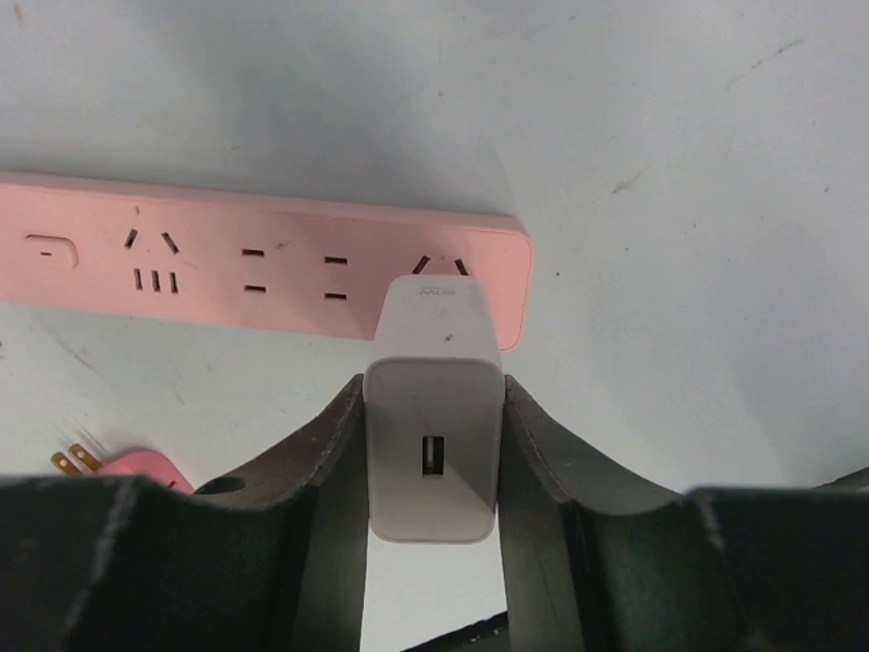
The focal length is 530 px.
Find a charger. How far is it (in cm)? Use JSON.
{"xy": [435, 421], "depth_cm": 11.9}
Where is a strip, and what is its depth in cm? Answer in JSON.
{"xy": [258, 279], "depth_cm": 18.0}
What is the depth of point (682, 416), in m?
0.22
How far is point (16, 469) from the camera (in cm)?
25.5
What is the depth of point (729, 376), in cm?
21.5
